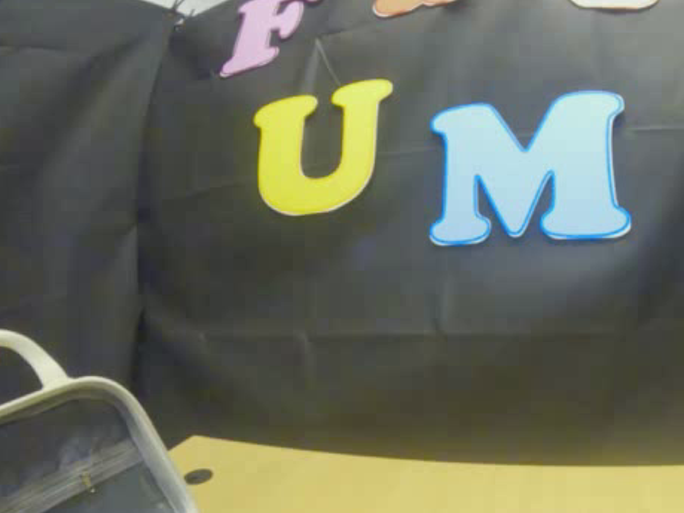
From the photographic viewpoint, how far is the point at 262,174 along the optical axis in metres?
1.04

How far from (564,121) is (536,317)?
39.6 centimetres

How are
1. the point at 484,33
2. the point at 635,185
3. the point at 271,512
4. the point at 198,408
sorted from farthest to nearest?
the point at 198,408 > the point at 484,33 > the point at 635,185 > the point at 271,512

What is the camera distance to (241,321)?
3.402ft

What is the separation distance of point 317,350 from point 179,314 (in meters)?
0.42

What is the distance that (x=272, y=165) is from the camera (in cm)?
103.4

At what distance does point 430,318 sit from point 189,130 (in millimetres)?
866

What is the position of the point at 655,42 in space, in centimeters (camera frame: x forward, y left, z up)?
(66.8, -49.1, 49.7)

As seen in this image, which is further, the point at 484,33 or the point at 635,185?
the point at 484,33

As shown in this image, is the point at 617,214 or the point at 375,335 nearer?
the point at 617,214

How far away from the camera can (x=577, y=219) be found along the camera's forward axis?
0.71 m

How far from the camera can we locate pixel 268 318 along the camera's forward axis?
1002 millimetres

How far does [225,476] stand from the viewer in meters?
0.69

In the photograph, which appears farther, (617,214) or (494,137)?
(494,137)

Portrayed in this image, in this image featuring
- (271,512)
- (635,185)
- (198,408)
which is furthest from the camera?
(198,408)

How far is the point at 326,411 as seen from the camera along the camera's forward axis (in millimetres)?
923

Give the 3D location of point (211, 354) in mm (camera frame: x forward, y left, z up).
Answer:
(1075, 318, -230)

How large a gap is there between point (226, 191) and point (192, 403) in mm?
562

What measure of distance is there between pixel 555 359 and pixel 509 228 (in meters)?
0.27

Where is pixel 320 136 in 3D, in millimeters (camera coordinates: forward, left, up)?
(987, 66, 286)

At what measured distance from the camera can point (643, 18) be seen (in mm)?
683

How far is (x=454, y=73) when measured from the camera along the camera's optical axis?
2.811 feet

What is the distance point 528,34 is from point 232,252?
0.78 meters
